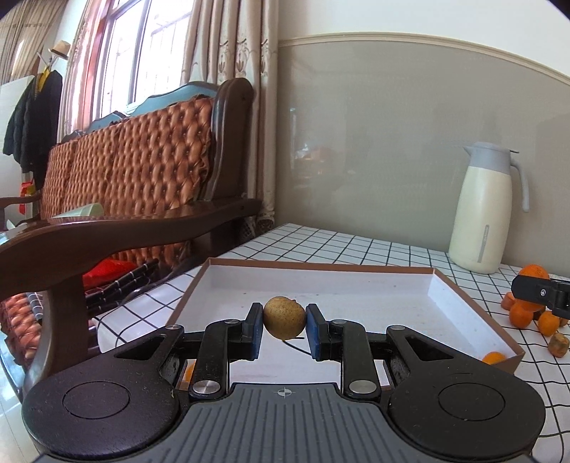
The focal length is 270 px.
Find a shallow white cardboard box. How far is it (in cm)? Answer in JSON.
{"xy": [474, 310], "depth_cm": 25.0}
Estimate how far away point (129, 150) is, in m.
0.73
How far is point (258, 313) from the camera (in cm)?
13.3
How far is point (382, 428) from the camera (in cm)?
4.5
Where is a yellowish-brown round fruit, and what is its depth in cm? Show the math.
Pixel: (284, 318)
Opposite edges: (284, 296), (284, 341)
Apparent size = 341 - 296 = 45 px
True size ≈ 2.5 cm
Depth = focal length · true size / apparent size = 270 · 2.5 / 45 = 15.0 cm
